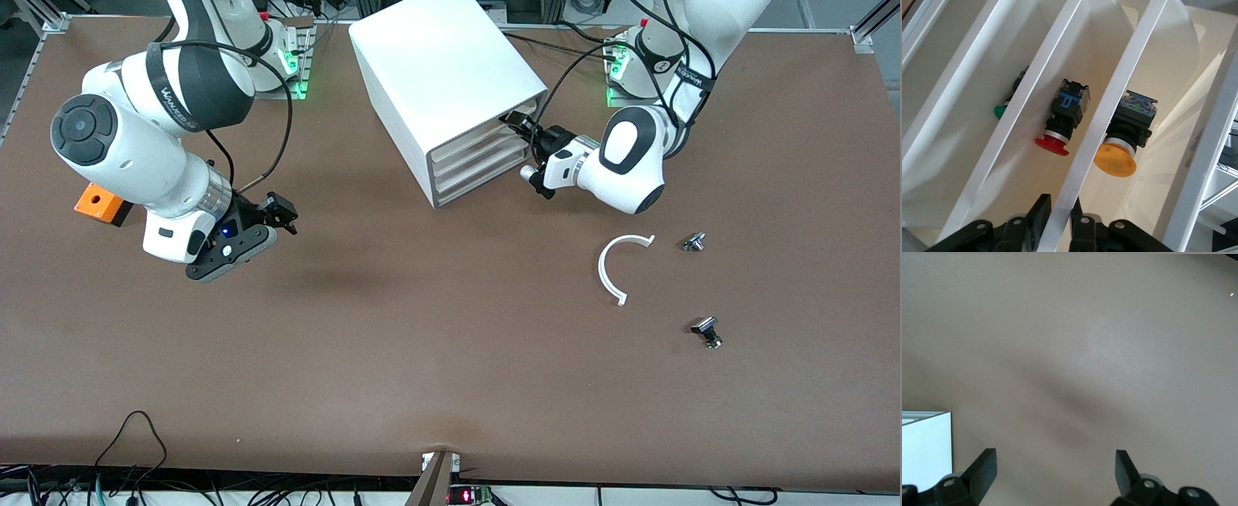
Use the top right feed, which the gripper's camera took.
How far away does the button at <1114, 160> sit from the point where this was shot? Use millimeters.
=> Around 165 mm
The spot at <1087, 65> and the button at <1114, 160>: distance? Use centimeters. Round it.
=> Around 15 cm
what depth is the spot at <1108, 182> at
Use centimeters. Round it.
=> Around 45 cm
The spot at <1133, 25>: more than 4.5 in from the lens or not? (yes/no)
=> Yes
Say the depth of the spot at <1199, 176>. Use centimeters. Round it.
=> Around 12 cm
